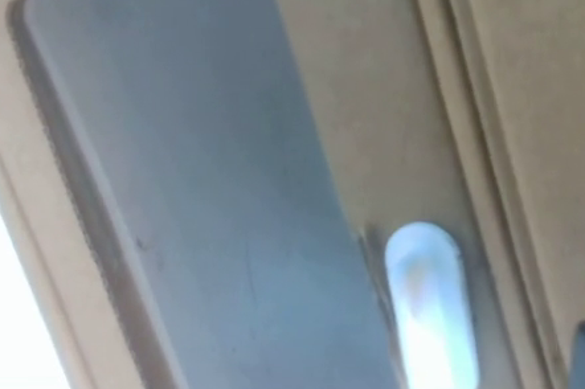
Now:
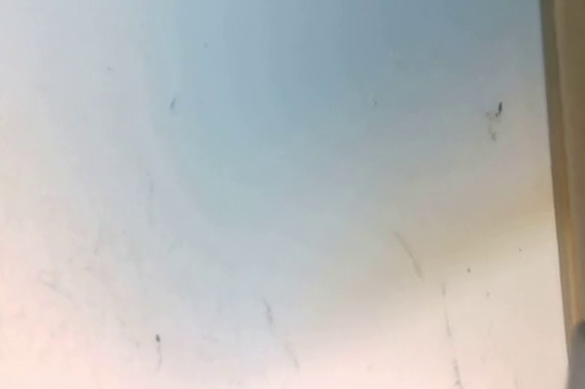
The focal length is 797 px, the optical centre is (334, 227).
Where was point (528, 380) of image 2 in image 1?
out of view
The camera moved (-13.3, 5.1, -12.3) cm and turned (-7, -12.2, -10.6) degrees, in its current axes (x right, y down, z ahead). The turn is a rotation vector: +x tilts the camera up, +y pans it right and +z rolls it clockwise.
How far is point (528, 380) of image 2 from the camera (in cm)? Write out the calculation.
In image 1: out of view, so can't triangulate
Depth ≈ 36.2 cm
